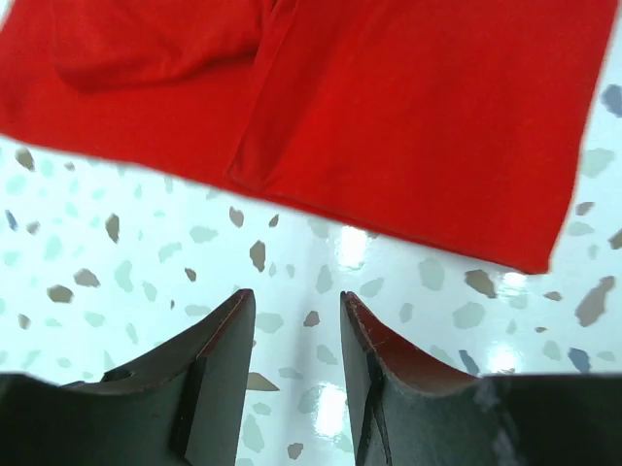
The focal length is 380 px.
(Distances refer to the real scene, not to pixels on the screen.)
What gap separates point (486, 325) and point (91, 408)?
21.2 centimetres

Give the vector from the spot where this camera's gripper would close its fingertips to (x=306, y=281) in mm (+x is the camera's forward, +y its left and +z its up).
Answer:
(86, -2, -3)

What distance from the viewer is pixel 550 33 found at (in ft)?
0.714

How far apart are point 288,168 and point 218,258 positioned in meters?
0.074

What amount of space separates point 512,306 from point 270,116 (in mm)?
178

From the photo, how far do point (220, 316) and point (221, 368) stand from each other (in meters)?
0.023

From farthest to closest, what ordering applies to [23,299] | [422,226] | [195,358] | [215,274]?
[23,299] > [215,274] > [422,226] > [195,358]

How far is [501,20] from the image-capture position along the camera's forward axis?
22.3 centimetres

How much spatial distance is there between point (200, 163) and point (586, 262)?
0.239m

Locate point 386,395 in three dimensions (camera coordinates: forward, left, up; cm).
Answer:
(6.0, -1.1, -2.6)

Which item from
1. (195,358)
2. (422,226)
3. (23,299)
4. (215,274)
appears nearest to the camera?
(195,358)

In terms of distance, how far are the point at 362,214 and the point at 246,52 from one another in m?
0.130

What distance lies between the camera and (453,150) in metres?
0.220

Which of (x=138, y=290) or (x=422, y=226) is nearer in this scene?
(x=422, y=226)

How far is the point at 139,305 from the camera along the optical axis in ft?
0.827

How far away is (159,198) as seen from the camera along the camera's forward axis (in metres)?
0.257

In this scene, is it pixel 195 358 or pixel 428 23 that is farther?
pixel 428 23

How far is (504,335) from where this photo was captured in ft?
0.693

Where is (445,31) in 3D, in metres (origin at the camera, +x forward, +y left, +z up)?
(0.227, -0.078, 0.124)

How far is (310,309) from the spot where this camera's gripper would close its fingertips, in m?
0.086

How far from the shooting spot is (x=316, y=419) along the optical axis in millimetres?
225

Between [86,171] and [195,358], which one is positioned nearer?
[195,358]

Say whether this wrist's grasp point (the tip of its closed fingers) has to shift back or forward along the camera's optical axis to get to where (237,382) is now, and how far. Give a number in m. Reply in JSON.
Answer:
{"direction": "back", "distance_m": 0.036}

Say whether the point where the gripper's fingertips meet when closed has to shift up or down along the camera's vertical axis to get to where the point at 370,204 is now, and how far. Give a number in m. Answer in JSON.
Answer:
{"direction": "up", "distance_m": 0.043}

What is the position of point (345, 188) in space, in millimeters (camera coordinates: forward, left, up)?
(229, -17, 28)

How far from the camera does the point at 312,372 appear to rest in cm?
22.8

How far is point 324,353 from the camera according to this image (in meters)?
0.228
